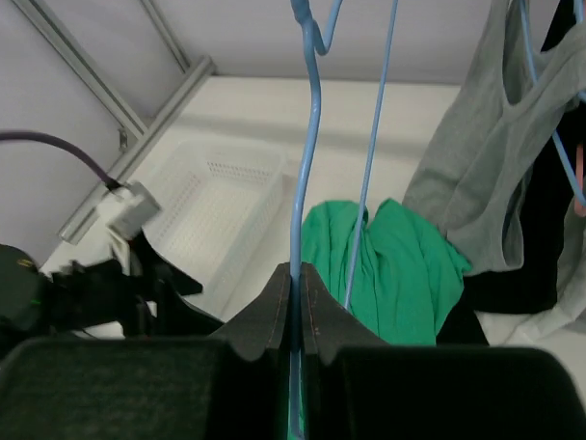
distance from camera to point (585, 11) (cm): 21.3
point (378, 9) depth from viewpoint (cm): 72.7
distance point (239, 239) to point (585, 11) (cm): 44.9
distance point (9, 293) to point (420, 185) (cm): 48.7
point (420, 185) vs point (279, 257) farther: point (279, 257)
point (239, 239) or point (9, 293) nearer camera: point (9, 293)
